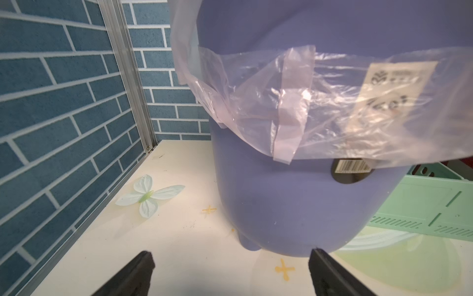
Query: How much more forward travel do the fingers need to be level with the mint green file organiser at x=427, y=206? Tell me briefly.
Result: About 9 centimeters.
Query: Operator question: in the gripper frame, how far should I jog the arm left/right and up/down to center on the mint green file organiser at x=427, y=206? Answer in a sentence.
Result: It's 25 centimeters right and 6 centimeters down.
